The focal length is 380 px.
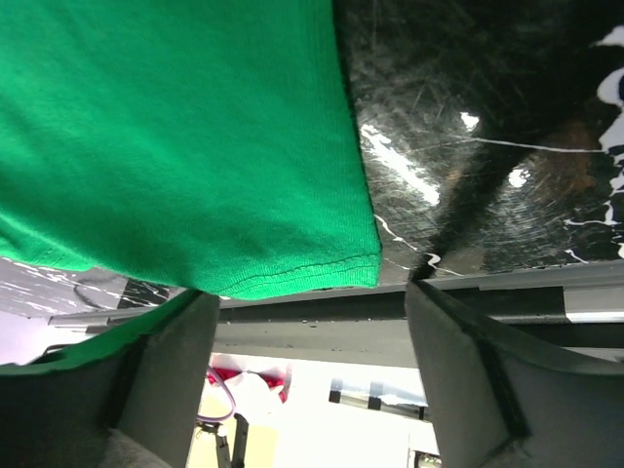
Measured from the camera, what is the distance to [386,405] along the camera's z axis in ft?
2.59

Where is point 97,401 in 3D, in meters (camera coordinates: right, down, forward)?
(-0.039, 0.029, 0.067)

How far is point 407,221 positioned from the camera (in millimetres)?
103

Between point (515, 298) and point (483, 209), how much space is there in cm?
8.4

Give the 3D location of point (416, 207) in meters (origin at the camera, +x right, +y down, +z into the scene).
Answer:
(0.025, -0.008, 0.095)

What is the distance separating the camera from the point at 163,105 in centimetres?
7.3

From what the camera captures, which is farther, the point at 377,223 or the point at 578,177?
the point at 377,223

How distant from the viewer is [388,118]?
2.74 inches

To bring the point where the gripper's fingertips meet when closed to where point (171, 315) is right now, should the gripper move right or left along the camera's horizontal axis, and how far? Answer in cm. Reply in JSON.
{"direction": "left", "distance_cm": 3.8}

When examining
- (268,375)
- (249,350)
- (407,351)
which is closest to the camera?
(407,351)

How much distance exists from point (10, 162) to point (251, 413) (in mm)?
851

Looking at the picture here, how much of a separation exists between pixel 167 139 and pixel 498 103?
6.5cm

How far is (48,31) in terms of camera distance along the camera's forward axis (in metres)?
0.06

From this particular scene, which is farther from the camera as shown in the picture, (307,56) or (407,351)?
(407,351)

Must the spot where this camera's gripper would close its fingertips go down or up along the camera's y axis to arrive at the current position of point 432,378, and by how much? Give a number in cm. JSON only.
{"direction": "down", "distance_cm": 2.5}

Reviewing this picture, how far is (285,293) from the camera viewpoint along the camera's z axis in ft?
0.46

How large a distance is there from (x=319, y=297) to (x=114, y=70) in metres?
0.18

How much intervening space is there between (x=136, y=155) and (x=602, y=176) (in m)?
0.10

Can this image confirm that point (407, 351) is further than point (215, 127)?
Yes

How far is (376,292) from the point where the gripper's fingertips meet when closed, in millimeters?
65

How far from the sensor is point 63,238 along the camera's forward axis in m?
0.12

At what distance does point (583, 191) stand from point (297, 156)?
2.33 inches

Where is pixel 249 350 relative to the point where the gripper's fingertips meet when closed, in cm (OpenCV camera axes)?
(-7.0, 10.2, 26.2)

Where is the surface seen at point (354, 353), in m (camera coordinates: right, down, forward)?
(0.030, 0.089, 0.296)

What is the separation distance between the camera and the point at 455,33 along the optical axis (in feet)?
0.17

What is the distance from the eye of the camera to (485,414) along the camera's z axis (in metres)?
0.08

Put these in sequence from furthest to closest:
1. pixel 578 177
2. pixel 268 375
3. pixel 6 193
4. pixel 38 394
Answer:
pixel 268 375 → pixel 6 193 → pixel 578 177 → pixel 38 394
